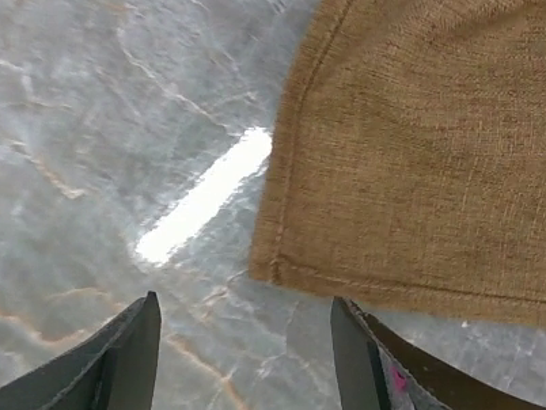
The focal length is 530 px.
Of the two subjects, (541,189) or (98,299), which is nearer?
(541,189)

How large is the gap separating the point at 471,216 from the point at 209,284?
98 mm

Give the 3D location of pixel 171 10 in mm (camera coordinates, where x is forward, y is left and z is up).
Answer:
(199, 37, 72)

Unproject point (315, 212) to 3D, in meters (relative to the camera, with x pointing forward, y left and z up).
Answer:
(0.192, -0.015, -0.003)

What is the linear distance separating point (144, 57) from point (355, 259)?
0.108 meters

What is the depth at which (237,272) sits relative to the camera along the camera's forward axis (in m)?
0.198

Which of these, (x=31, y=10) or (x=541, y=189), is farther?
(x=31, y=10)

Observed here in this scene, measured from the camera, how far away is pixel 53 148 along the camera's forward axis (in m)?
0.206

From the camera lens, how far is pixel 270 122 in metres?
0.196

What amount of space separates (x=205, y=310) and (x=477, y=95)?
0.404 feet

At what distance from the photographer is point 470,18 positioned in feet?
0.567

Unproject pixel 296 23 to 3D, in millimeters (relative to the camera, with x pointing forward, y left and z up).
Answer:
(194, -8, 64)

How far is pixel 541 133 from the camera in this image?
0.184 meters

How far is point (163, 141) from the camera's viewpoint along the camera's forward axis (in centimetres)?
20.0

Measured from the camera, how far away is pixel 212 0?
0.646ft

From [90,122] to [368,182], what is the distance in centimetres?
10.8

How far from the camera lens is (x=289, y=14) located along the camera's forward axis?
19.4 cm

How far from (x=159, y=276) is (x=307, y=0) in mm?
115

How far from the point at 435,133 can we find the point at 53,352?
16.8 cm

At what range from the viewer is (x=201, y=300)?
20.0 centimetres
